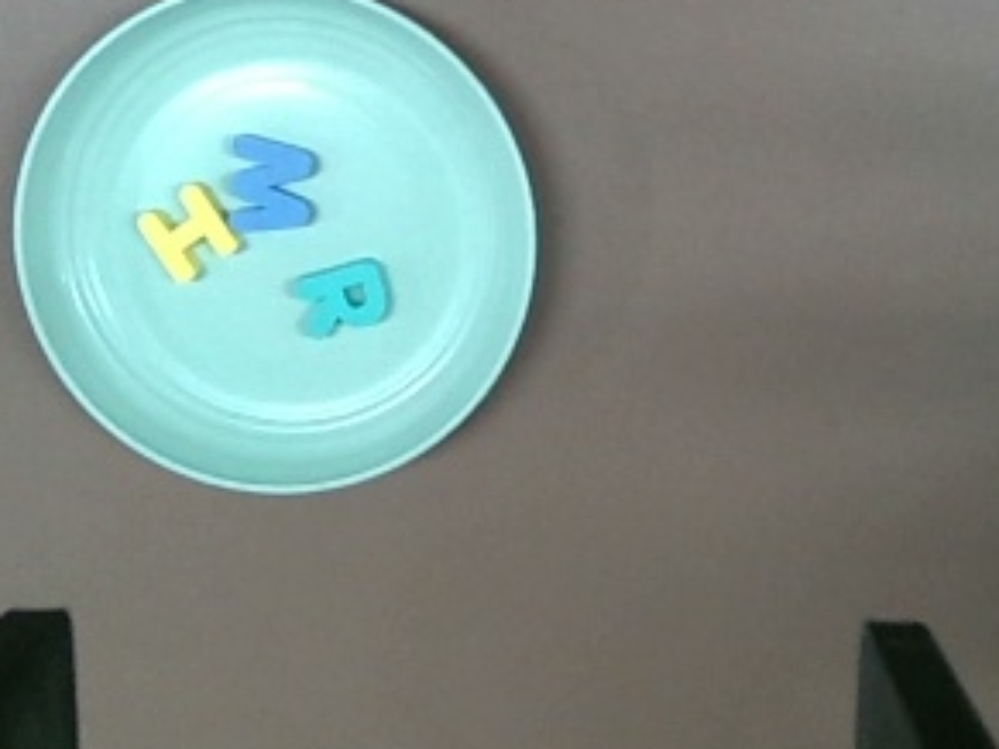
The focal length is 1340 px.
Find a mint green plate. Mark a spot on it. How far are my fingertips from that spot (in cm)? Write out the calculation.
Where the fingertips would meet: at (469, 686), depth ≈ 16.4 cm
Mint green plate: at (204, 372), depth ≈ 53.4 cm
Forward = object depth - fingertip depth = 53.4 - 16.4 = 37.0 cm
Right of the fingertips ≈ -13.0 cm
Down from the fingertips ≈ 1.4 cm
Total distance = sqrt(forward^2 + right^2 + down^2) = sqrt(37.0^2 + (-13.0)^2 + 1.4^2) = 39.2 cm
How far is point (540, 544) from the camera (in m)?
0.55
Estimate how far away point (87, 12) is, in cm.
51.9
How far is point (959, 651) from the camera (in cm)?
56.3
